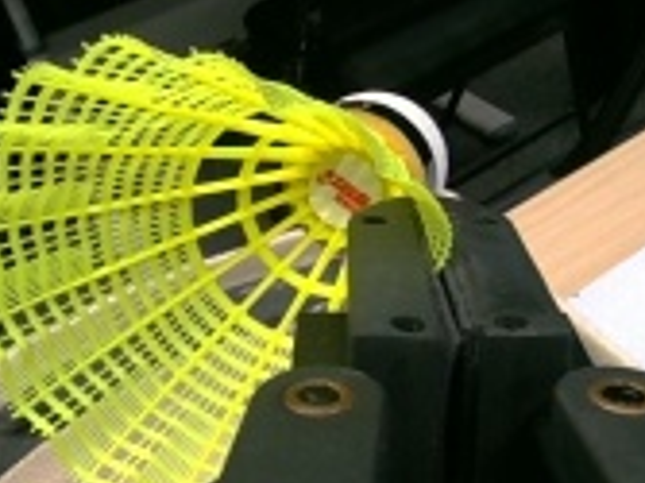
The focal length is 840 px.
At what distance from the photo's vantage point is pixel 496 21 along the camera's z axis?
3.905 feet

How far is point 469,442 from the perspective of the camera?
0.085 m

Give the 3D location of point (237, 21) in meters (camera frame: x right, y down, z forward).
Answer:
(-0.164, -0.433, 1.679)

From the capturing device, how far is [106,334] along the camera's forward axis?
0.166m

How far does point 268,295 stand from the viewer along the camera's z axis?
175mm

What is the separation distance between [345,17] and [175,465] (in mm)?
1153

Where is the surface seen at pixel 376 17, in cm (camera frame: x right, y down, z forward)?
(8.1, -32.7, 123.5)

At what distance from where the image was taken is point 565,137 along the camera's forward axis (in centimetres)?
165.1

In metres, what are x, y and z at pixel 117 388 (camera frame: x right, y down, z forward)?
(-0.040, 0.029, 0.165)

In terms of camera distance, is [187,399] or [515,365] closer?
[515,365]

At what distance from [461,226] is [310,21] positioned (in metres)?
1.051

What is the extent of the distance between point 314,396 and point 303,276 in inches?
3.87

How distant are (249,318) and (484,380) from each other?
97mm

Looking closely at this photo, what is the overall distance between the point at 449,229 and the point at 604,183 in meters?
0.447

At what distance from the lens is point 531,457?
84mm

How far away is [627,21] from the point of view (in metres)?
1.472

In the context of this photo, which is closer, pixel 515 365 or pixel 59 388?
pixel 515 365

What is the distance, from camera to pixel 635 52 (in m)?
1.498

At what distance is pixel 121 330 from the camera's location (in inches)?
6.56
